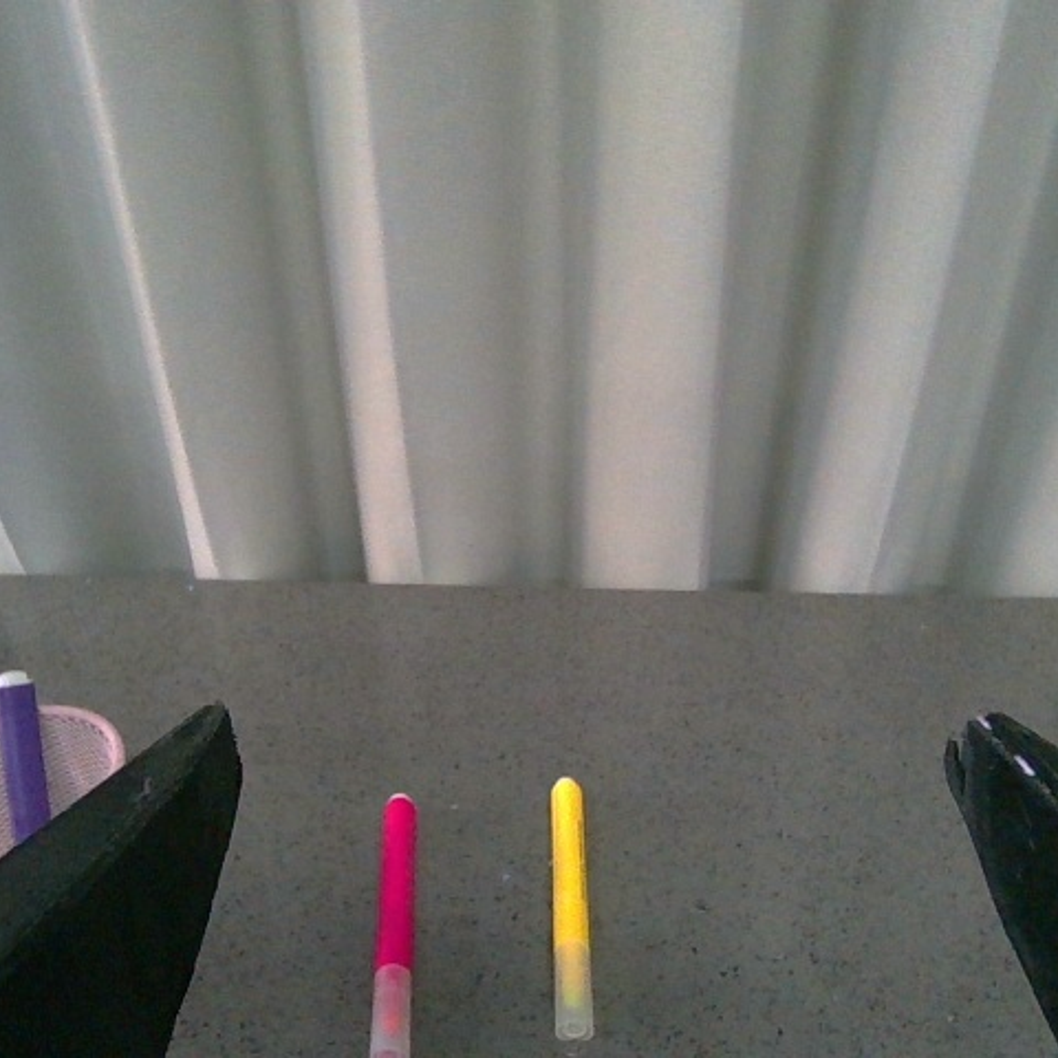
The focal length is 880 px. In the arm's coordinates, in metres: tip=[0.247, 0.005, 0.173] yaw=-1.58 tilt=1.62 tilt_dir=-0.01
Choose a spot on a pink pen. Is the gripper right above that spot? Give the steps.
Pink pen: at (395, 882)
Going straight down, the gripper lands: below the image
Error right in the image ≈ -0.072 m
Error up in the image ≈ 0.213 m
Image right, in the arm's axes = (cos(yaw), sin(yaw)) = (cos(-1.58), sin(-1.58)) = (-0.009, -1.000)
Image up, in the arm's axes = (-sin(yaw), cos(yaw)) = (1.000, -0.009)
Move = error right × image right + error up × image up = -0.072 × (-0.009, -1.000) + 0.213 × (1.000, -0.009) = (0.214, 0.070) m
Goal = tip + move = (0.247, 0.005) + (0.214, 0.070) = (0.461, 0.075) m
Length of the move = √(0.214² + 0.070²) = 0.225 m
Lined up (within 0.02 m)? 0.225 ≥ 0.02, so no
